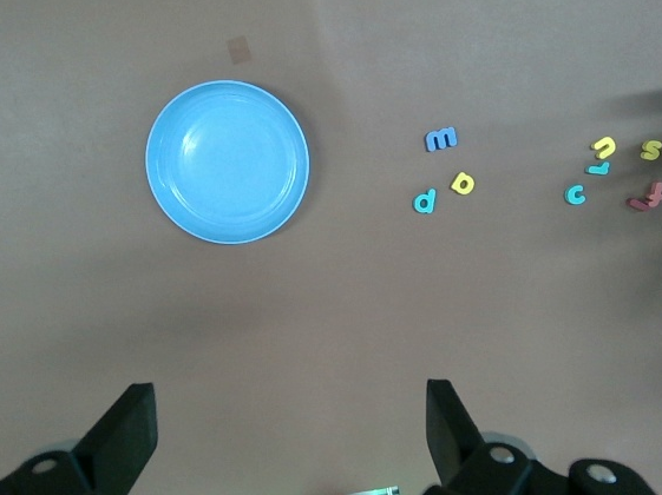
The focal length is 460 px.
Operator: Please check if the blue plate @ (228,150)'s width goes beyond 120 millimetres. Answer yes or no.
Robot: yes
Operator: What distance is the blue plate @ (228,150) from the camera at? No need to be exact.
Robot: I'd say 57 centimetres.
